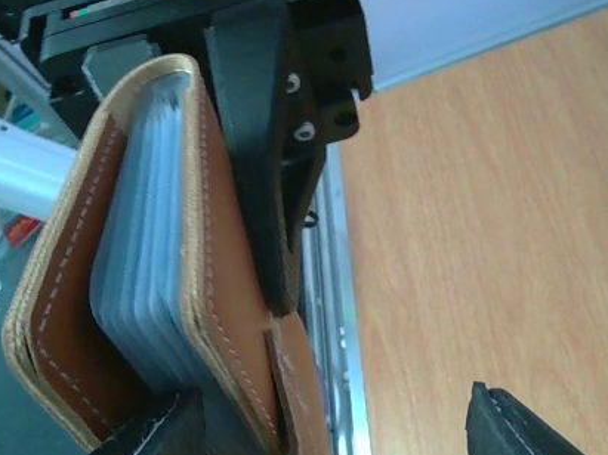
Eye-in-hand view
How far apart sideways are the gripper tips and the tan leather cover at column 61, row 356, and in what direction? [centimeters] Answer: Left: 3.6 centimeters
